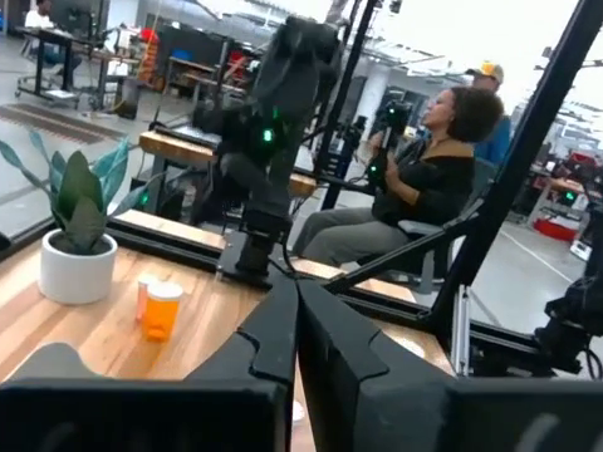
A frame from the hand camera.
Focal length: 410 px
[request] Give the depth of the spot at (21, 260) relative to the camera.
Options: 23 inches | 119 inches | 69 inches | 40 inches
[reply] 23 inches
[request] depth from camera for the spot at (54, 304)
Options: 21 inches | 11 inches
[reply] 21 inches
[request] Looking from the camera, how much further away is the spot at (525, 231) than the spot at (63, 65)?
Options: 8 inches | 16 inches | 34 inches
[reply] 34 inches
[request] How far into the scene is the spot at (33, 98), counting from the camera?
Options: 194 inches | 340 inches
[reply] 194 inches
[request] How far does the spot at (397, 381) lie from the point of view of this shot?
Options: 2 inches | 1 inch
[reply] 2 inches
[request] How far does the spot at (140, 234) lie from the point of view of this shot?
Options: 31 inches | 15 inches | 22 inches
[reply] 31 inches
